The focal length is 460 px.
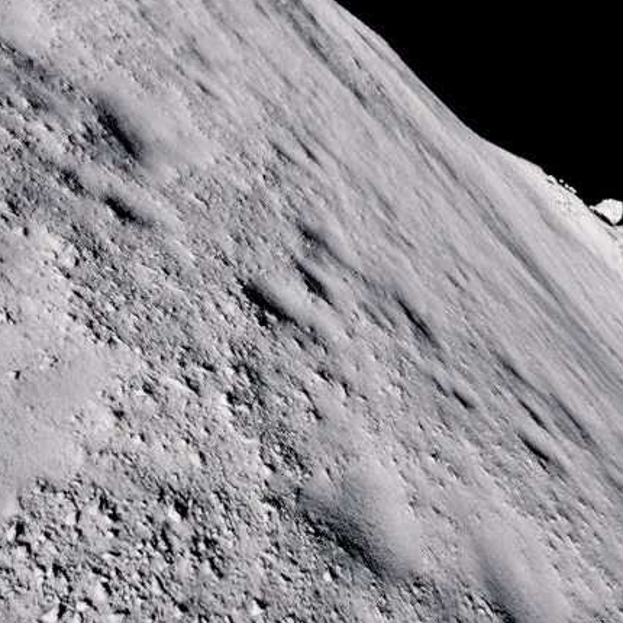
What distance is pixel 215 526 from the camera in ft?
8.01

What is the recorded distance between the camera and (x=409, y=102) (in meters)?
26.0

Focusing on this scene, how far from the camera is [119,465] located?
7.91 ft

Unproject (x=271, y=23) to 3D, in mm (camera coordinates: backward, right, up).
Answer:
(-13750, -994, 7900)

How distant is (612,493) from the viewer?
6.36m

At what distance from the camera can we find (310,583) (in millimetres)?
2496

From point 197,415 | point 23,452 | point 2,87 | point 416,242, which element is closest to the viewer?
point 23,452

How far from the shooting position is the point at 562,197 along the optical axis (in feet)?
147

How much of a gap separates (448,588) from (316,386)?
1813 mm

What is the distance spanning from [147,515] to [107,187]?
2892 mm

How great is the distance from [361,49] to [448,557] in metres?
28.2

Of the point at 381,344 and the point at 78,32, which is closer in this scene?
the point at 381,344

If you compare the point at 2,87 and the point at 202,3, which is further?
the point at 202,3

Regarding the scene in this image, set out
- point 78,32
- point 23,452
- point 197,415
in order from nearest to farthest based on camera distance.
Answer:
point 23,452 → point 197,415 → point 78,32

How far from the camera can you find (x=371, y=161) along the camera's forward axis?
446 inches

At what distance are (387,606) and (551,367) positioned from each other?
8321mm

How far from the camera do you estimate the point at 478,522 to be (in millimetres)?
3820

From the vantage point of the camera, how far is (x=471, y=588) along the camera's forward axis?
3164 millimetres

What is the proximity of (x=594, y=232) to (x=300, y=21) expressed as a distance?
39.6m

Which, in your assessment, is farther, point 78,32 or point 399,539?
point 78,32

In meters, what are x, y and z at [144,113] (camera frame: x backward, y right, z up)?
(-5.65, -1.83, 2.19)

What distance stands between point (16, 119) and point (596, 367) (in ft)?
48.7

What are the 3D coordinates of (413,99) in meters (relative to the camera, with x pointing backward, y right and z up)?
(-28.90, 6.39, 12.85)
